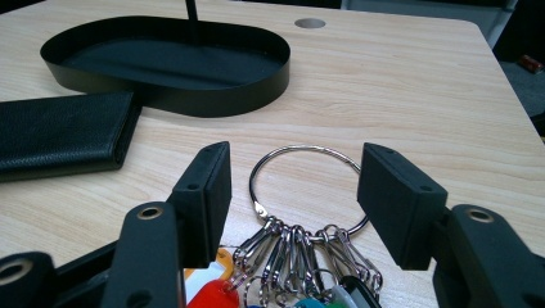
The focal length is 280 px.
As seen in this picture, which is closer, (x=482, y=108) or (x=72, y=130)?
(x=72, y=130)

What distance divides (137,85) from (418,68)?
307mm

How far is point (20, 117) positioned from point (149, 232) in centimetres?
26.1

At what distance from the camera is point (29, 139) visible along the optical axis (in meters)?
0.216

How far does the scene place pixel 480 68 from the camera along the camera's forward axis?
1.063 ft

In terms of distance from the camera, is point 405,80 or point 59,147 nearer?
point 59,147

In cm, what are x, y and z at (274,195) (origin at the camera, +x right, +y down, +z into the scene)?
(0.2, 2.8, 19.3)

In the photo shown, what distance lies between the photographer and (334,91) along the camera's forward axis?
0.954 feet

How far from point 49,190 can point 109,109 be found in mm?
80

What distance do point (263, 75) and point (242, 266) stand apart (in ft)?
0.726

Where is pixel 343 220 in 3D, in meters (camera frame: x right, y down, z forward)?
(0.046, 0.042, 0.178)

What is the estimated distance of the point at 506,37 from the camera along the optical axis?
1619 millimetres

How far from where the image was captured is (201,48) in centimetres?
37.0

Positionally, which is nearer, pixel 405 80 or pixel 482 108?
pixel 482 108

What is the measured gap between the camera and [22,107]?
0.814 ft

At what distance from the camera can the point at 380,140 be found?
234 millimetres

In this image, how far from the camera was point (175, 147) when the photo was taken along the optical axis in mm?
232
